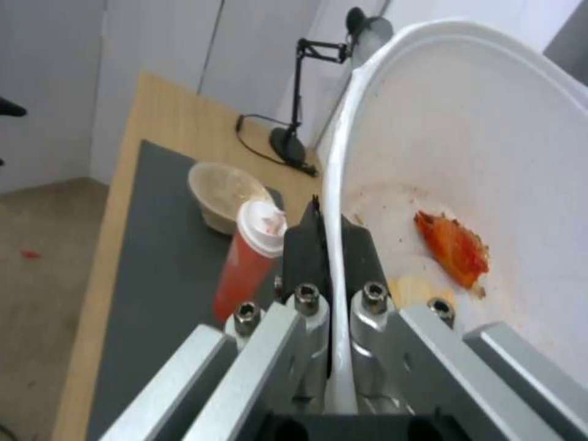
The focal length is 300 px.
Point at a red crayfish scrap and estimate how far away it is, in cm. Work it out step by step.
Pixel: (453, 245)
Endpoints: (439, 264), (472, 231)
Size in the image = √((472 - 439)² + (264 - 231)²) = 47 px
Physical size ≈ 3.5 cm
Distance from the camera = focal length · physical size / size in the image = 300 · 3.5 / 47 = 22.3 cm
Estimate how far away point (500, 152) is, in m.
0.202
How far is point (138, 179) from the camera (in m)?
0.662
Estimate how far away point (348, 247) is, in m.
0.108
